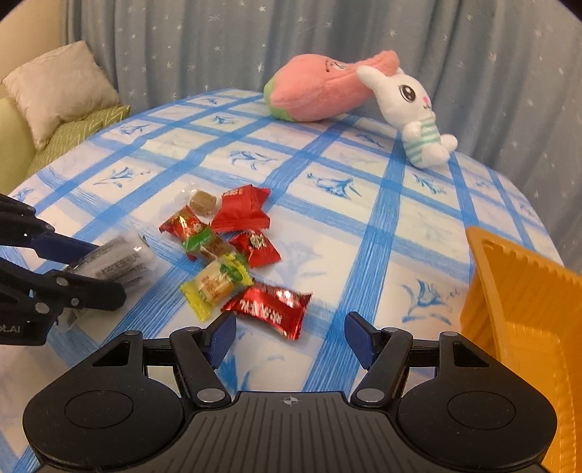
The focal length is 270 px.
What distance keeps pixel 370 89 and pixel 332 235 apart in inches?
11.10

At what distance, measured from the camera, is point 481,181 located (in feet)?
1.346

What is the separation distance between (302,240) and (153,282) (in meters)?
0.123

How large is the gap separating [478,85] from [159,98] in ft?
3.191

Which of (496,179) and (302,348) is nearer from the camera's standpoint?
(302,348)

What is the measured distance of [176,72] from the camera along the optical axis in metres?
0.668

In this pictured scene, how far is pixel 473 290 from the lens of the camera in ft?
0.521

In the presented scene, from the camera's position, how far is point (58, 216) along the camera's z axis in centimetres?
20.7

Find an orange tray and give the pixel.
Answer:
[524, 302]

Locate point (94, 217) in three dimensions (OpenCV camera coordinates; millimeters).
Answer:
(-190, -33, 214)

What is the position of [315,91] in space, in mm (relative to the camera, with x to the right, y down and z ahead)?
(39, -246, 366)

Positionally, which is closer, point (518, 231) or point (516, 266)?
point (516, 266)

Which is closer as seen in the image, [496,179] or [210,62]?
[496,179]

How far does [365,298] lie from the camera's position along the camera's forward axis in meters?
0.191

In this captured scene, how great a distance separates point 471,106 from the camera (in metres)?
0.441

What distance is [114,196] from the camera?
24.0 centimetres

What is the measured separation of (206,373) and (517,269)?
0.224m

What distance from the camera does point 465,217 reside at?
296mm

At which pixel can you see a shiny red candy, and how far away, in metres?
(269, 304), 0.162 metres
